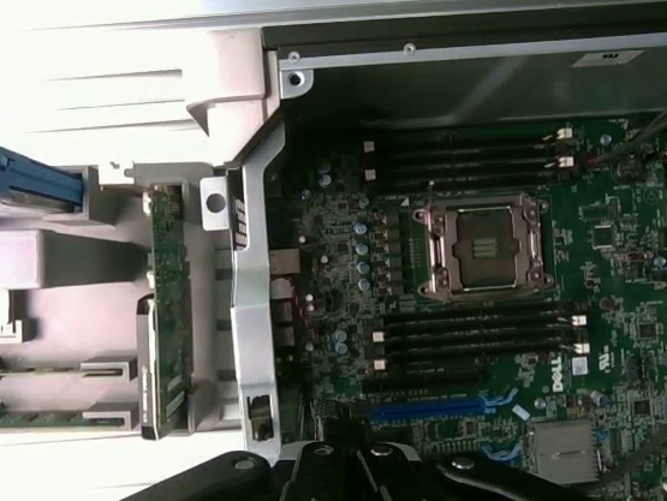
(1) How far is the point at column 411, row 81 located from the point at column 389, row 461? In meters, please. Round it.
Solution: About 0.23 meters
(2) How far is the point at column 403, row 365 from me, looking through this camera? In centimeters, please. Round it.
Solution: About 35 centimeters
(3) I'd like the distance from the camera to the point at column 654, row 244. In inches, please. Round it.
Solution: About 14 inches
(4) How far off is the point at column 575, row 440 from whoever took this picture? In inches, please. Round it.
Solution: About 14 inches
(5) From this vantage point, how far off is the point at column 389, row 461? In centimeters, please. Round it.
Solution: About 10 centimeters
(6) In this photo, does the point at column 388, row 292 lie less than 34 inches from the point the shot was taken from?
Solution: Yes
